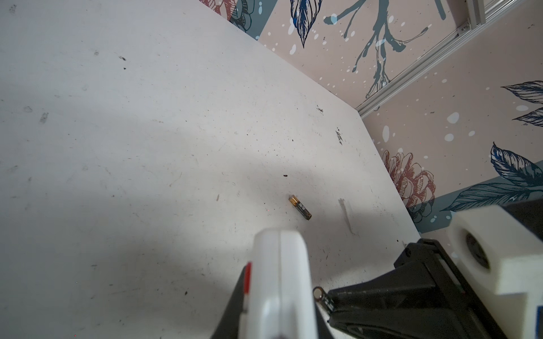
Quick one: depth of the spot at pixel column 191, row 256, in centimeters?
17.8 cm
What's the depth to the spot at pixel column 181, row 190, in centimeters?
20.1 cm
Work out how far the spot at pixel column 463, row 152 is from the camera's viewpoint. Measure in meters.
0.595 m
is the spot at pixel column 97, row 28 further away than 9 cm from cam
Yes
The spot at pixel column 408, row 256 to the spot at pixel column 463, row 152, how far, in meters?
0.646 m
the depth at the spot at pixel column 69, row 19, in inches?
8.2 in
